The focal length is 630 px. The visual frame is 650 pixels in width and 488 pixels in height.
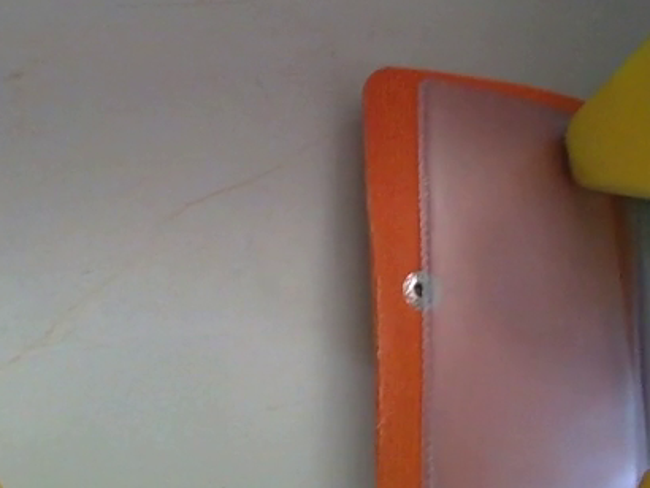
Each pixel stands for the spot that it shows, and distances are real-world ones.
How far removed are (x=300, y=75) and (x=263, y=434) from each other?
0.274 feet

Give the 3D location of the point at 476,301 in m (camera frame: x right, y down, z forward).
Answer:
(0.032, 0.012, 0.133)

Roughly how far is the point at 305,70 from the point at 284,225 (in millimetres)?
39

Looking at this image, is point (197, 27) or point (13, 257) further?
point (197, 27)

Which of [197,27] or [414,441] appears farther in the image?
[197,27]

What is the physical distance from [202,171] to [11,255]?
0.043 meters

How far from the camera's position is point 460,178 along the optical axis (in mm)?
137

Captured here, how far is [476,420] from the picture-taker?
128 millimetres

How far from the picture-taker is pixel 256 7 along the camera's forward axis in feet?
0.496

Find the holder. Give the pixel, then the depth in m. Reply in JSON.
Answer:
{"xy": [514, 320], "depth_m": 0.136}

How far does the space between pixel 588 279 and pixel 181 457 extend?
3.90 inches

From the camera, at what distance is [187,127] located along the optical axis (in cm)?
14.0

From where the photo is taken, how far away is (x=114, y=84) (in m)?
0.138

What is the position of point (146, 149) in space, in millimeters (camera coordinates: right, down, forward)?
(-39, -21, 137)

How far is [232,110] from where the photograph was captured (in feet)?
0.473

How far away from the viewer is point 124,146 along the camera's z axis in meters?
0.136

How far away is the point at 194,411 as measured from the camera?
12.8cm
